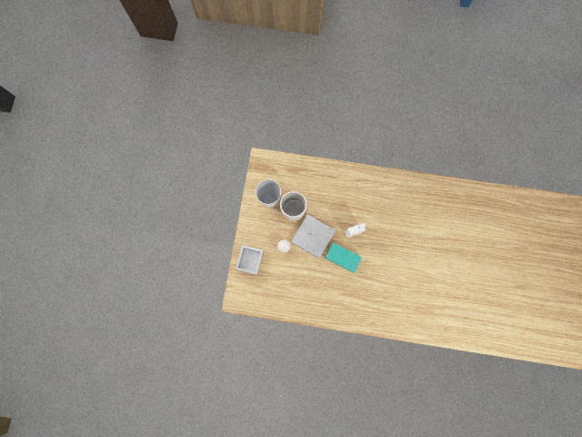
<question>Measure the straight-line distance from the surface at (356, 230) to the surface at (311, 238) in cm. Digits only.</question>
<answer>14.6</answer>
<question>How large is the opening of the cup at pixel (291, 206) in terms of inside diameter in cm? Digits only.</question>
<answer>7.1</answer>
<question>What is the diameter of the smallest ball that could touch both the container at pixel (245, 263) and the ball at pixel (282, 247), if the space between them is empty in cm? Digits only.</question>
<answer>4.4</answer>
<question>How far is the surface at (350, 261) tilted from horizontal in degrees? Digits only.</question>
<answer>0</answer>
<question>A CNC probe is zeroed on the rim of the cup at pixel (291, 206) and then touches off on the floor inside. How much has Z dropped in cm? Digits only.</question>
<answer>10.4</answer>
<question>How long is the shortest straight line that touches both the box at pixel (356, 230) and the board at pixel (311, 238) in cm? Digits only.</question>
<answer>2.9</answer>
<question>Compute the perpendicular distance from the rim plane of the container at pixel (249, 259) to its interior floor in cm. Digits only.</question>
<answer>2.7</answer>
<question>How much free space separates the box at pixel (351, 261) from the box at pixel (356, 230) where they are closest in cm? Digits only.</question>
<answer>3.7</answer>
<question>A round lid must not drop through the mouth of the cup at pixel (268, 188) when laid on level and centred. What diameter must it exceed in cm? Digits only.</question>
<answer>7.3</answer>
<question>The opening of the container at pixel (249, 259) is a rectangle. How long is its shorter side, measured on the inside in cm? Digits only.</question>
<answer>5.4</answer>
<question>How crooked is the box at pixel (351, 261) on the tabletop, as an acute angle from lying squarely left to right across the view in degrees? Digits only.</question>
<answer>27</answer>
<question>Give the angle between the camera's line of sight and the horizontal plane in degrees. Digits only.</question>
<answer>79</answer>
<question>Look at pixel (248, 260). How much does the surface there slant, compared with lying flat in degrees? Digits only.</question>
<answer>0</answer>
